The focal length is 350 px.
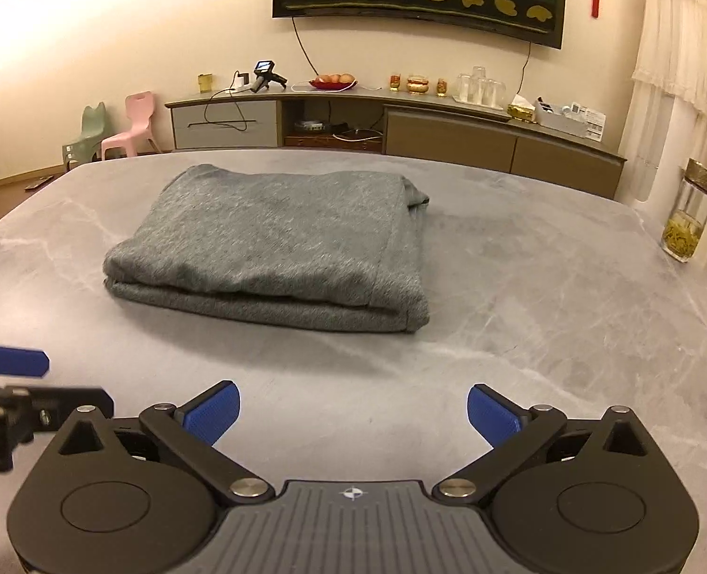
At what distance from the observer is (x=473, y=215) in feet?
1.209

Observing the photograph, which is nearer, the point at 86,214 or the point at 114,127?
the point at 86,214

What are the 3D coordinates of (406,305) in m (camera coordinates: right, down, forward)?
(0.033, 0.011, 0.214)

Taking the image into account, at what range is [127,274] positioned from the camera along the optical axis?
0.244m

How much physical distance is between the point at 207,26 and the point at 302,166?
5.954 ft

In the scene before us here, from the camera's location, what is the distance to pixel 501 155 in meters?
1.380

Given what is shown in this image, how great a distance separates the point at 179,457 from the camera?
63 mm

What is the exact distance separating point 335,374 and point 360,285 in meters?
0.055

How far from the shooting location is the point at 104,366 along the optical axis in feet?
0.625

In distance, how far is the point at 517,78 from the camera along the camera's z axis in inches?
56.24

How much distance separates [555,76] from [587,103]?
236mm

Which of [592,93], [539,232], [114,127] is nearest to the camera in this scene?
[539,232]

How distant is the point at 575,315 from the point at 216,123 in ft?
5.655

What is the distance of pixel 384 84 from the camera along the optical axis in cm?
159.6

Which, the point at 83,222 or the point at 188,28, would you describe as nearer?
the point at 83,222

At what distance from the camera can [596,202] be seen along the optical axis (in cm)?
46.6

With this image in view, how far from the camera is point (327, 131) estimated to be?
1.593m

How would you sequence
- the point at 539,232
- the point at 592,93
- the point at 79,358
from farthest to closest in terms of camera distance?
the point at 592,93 → the point at 539,232 → the point at 79,358

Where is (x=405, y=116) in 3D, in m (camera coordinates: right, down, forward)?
(0.218, -0.735, 1.364)

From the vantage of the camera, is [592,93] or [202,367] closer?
[202,367]

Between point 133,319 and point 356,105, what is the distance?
5.377 feet

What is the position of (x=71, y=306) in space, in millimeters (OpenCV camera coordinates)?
(-251, 13, 236)

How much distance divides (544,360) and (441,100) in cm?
154.5
